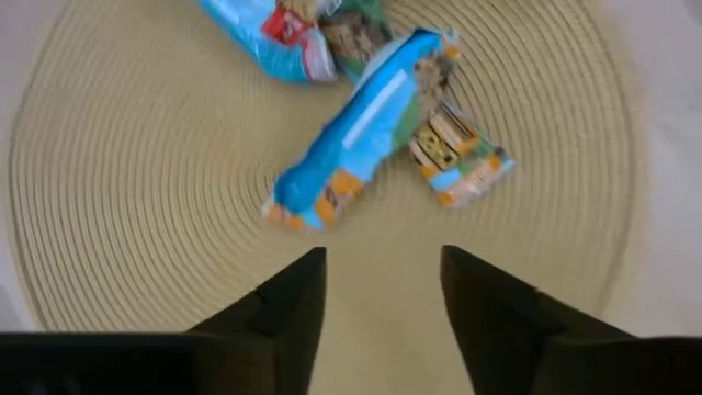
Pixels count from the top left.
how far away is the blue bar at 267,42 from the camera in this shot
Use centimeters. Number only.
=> 18.9
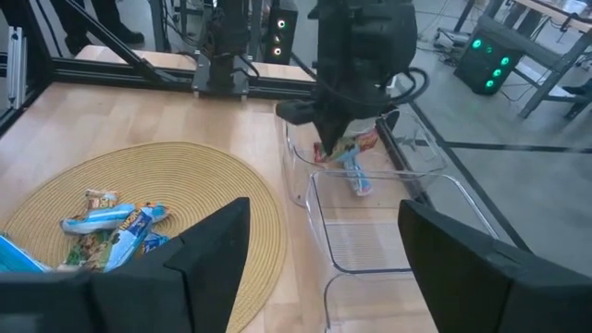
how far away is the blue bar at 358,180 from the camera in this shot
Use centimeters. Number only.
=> 51.9
